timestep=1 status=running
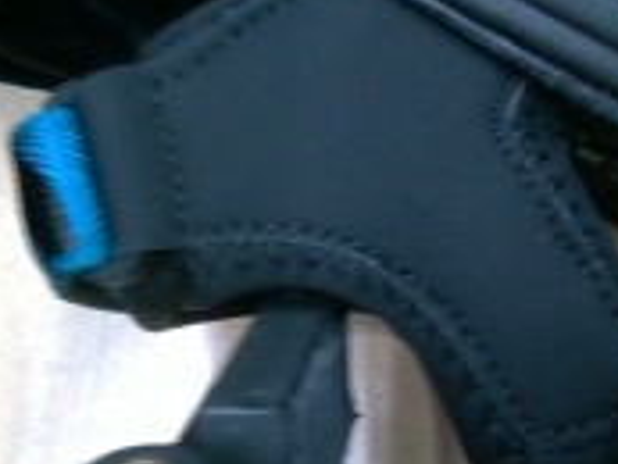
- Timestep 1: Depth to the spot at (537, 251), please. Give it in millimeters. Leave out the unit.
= 95
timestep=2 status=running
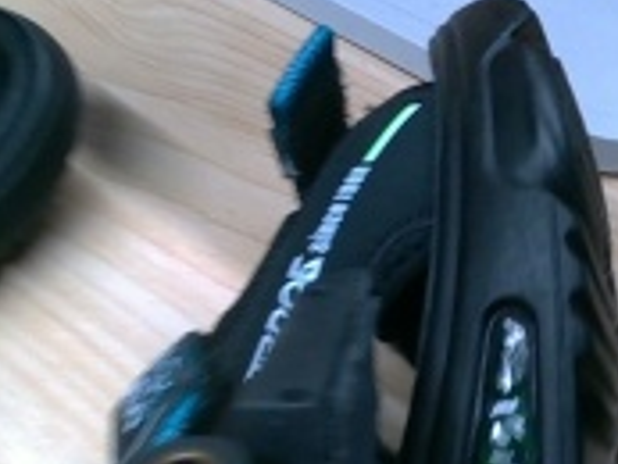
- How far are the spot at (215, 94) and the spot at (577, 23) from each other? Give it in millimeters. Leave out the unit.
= 111
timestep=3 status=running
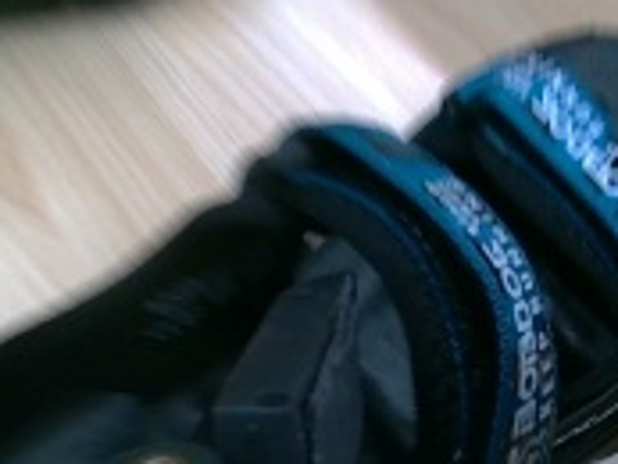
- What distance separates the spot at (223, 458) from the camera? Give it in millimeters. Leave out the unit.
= 70
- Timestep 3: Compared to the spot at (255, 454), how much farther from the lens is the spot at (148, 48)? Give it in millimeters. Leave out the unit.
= 151
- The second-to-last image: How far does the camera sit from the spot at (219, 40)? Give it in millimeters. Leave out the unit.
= 259
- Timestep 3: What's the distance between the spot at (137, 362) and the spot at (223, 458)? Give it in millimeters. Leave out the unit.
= 58
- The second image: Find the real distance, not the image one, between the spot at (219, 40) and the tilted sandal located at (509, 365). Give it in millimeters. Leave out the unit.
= 195
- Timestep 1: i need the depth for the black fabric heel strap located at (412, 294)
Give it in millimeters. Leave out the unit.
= 98
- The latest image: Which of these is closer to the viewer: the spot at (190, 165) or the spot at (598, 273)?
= spot at (598, 273)
